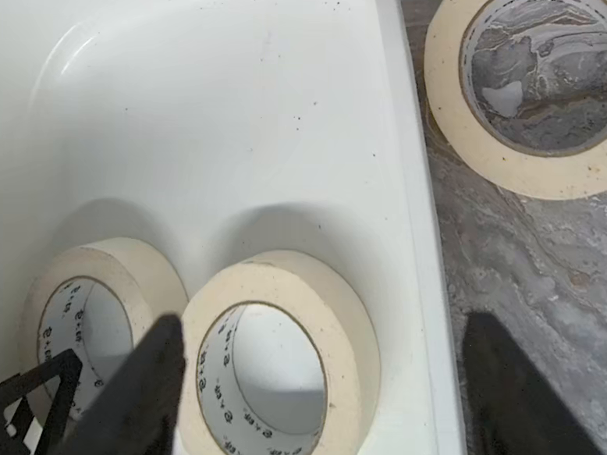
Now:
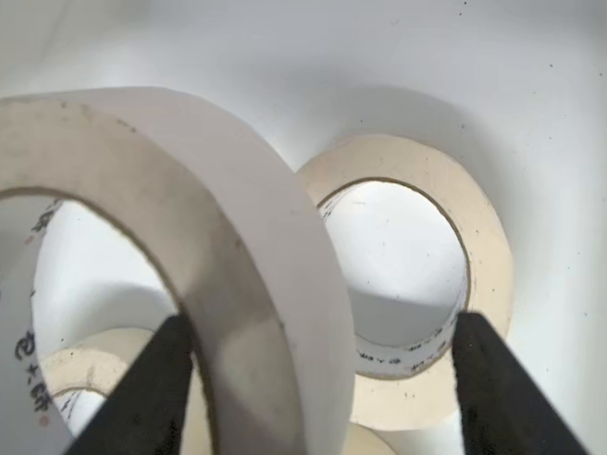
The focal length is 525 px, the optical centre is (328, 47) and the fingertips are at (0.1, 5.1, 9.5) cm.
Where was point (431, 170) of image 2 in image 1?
[279, 286]
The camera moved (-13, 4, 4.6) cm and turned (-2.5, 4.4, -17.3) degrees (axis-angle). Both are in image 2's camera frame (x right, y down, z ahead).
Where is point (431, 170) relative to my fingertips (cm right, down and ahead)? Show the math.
Same point in image 1: (279, 286)
Lens distortion: small
With the camera's turn undone = (279, 286) rotated by (2.5, -4.4, 17.3) degrees = (174, 231)
Parallax in x = 174 - 431 = -257 px
Pixels from centre = 174 - 328 = -154 px
Depth = (focal length * move right - pixels from centre * move ahead) / parallax = (525 * (-13) - (-154) * 4.6) / (-257) = (-6825 - (-708.4)) / (-257) = -6116.6 / (-257) = 23.8 cm
Right of the camera: about 4.7 cm
Down from the camera: about 5.2 cm
From the fingertips = (right, down, depth) - fingertips = (4.7, 5.2, 23.8) - (0.1, 5.1, 9.5) = (4.6, 0.1, 14.3) cm
Between the fingers? no
